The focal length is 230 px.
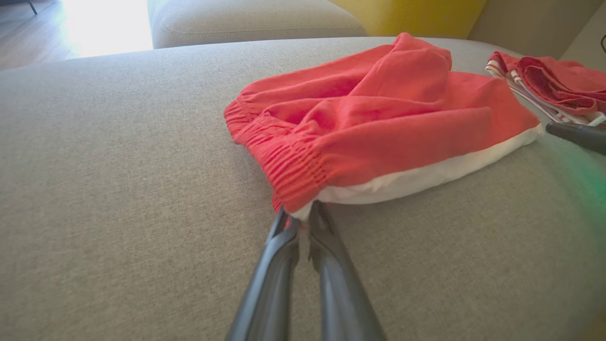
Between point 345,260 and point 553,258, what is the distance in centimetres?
19.9

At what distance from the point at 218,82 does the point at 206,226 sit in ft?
0.536

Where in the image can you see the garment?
(331, 138)

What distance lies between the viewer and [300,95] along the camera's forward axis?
17.3 centimetres

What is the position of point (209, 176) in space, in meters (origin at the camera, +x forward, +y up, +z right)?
(0.154, 0.003, -0.062)

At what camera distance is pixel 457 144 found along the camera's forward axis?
0.520 ft

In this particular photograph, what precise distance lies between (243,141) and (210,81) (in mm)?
145

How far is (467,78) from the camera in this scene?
23.3 centimetres

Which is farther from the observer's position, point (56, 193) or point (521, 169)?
point (521, 169)

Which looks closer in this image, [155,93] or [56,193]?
[56,193]

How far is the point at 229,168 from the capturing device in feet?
0.526

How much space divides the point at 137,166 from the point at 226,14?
521mm

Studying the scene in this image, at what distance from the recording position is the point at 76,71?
0.244 m

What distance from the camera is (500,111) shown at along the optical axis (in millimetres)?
215

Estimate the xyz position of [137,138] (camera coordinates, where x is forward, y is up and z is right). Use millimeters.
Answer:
(171, 32, -124)

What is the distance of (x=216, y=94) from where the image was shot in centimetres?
21.6

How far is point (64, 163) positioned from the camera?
0.150 m

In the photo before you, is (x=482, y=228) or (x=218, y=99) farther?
(x=218, y=99)
